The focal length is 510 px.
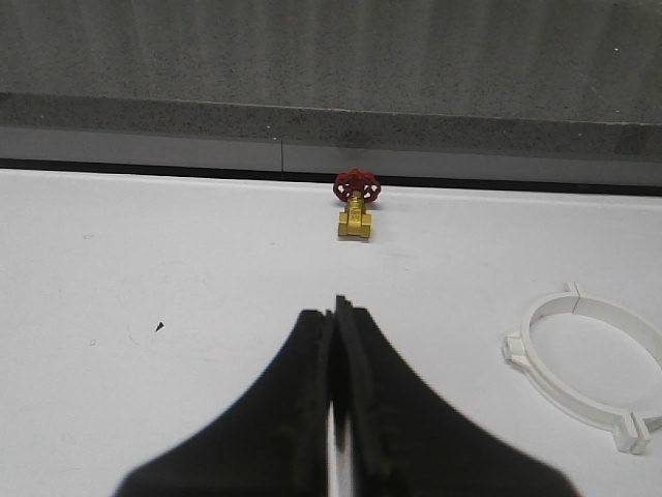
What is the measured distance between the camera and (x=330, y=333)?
109 millimetres

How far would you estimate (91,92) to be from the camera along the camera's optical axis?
0.553 m

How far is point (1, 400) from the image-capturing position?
14.63 inches

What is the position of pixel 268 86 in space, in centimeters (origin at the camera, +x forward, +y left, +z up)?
(58.6, 7.3, 16.0)

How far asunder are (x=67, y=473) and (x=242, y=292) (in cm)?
18.9

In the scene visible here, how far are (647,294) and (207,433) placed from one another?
1.690ft

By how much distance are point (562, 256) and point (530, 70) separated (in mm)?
263

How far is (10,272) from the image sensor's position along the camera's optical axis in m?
0.476

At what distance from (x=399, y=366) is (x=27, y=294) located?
463mm

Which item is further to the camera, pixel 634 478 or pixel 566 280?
pixel 566 280

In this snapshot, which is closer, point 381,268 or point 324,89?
point 381,268

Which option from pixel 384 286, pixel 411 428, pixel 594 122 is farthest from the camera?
pixel 594 122

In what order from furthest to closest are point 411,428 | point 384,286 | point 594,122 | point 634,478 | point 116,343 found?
point 594,122
point 384,286
point 116,343
point 634,478
point 411,428

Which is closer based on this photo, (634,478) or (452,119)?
(634,478)

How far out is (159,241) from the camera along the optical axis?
0.517 m

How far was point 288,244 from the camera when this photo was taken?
0.520 m

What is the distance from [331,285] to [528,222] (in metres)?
0.240

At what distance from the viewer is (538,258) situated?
1.691 ft

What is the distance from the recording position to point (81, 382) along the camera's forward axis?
1.265ft

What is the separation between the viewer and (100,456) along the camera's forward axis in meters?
0.342

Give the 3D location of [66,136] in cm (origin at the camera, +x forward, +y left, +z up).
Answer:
(59.1, 30.6, 10.3)

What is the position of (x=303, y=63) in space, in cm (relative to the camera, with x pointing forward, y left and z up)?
(64.3, 3.6, 20.4)

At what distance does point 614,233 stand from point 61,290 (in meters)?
0.556
